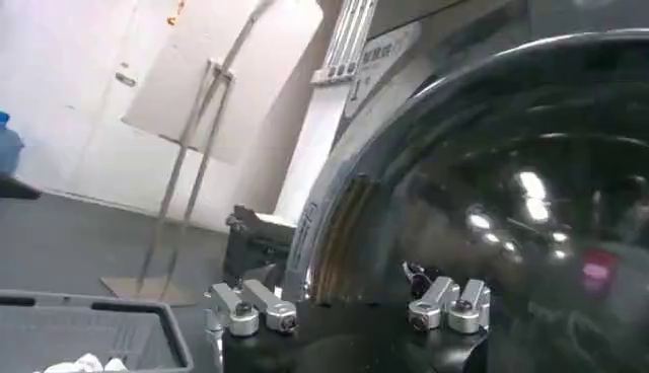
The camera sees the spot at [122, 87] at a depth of two hundred eighty-three centimetres.
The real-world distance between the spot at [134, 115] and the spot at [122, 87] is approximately one hundred ninety-two centimetres.
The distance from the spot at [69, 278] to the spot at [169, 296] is thirty-nine centimetres.
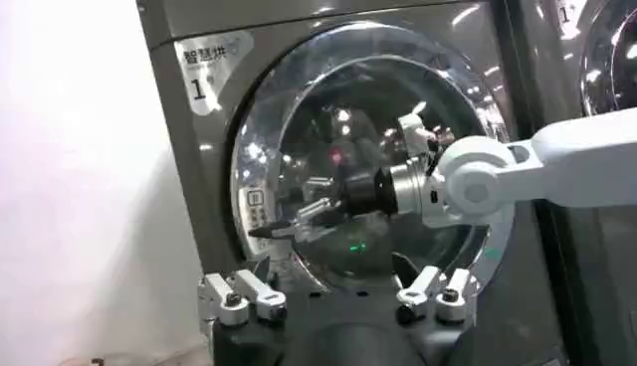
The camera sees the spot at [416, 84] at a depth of sixty-three centimetres.
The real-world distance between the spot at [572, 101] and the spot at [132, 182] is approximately one hundred thirty-six centimetres.
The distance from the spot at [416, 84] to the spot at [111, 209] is one hundred thirteen centimetres.
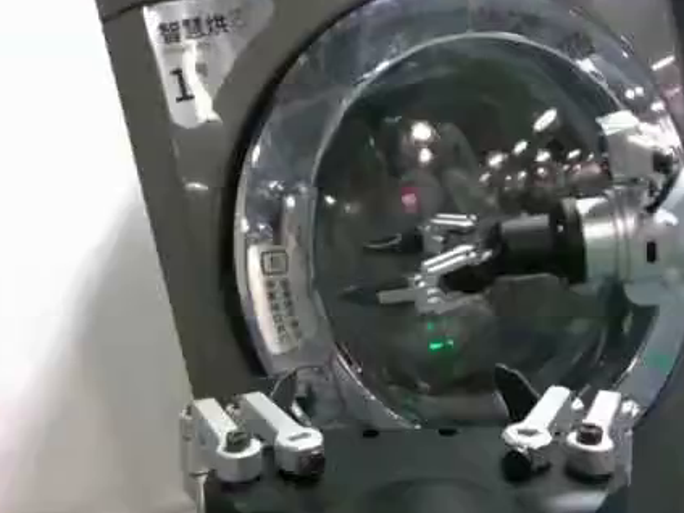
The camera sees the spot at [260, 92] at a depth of fifty-four centimetres.
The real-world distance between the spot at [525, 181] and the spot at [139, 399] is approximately one hundred four centimetres.
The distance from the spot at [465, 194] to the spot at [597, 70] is twenty centimetres.
